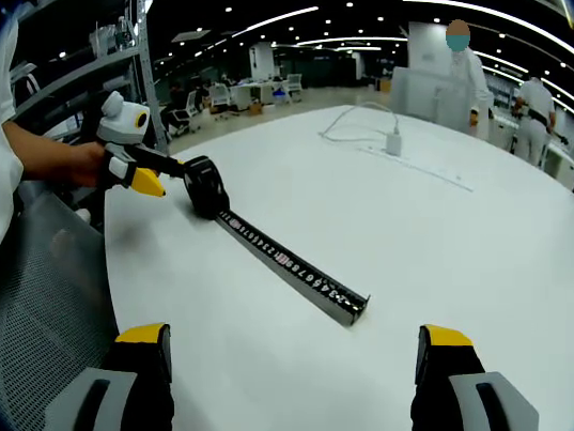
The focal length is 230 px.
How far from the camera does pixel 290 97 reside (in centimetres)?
434.0

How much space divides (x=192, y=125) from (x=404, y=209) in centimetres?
420.3

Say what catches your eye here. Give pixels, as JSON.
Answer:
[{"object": "mesh chair", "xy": [30, 296]}]

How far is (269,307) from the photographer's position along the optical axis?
20.4cm

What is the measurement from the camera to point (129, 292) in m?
0.215

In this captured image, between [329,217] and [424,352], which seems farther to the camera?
[329,217]

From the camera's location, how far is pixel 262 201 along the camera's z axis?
346mm

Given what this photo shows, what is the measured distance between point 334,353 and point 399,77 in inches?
48.33

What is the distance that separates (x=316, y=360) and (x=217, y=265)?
0.152 metres

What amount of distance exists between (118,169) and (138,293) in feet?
0.487

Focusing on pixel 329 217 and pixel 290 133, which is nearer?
pixel 329 217

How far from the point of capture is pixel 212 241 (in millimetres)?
284

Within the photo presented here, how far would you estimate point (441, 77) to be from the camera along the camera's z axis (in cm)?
74.4

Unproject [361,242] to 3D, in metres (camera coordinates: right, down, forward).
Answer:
(0.091, 0.033, 0.264)

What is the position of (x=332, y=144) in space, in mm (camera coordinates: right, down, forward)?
(112, -174, 531)

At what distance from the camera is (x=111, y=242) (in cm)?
30.4

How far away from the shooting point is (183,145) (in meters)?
2.912

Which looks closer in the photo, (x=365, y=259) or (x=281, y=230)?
(x=365, y=259)
